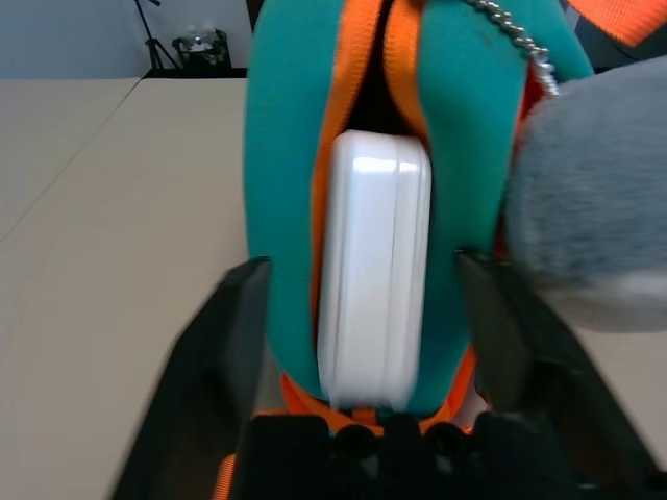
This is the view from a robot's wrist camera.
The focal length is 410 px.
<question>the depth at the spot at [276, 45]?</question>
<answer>123 millimetres</answer>
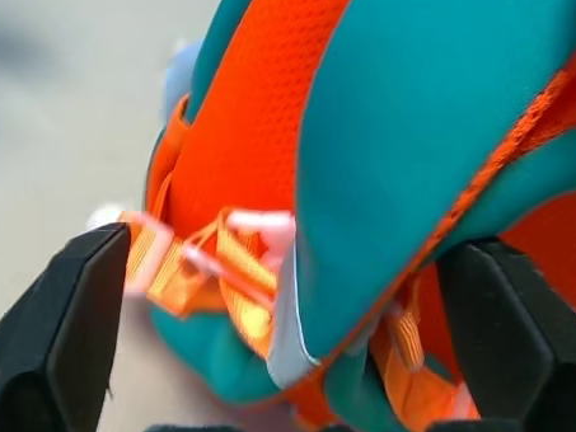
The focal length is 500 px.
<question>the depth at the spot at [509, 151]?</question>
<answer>96 millimetres</answer>
